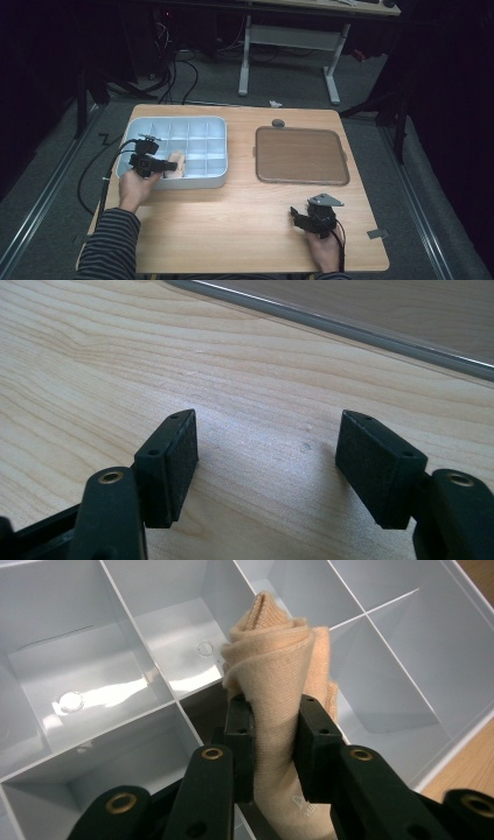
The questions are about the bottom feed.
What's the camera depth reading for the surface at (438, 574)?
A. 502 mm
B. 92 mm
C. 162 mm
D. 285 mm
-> C.
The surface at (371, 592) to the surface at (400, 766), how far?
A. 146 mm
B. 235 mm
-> A.
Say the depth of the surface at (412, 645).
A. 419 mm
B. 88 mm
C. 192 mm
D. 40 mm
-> C.
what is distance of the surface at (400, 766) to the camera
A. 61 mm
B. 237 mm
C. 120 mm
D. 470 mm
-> C.
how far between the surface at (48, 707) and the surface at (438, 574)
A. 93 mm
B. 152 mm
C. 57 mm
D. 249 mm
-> D.
